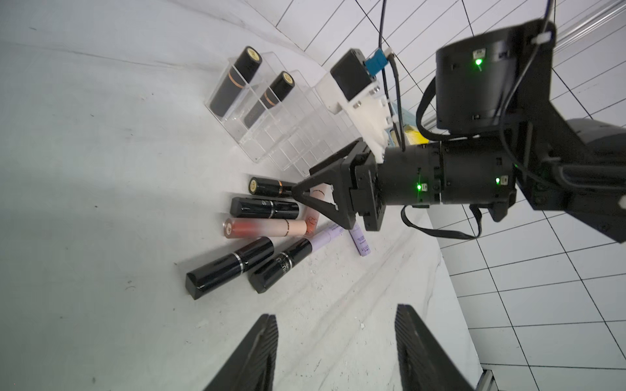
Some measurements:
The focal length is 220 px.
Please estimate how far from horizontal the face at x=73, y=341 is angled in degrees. 0
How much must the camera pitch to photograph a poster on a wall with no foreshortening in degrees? 38
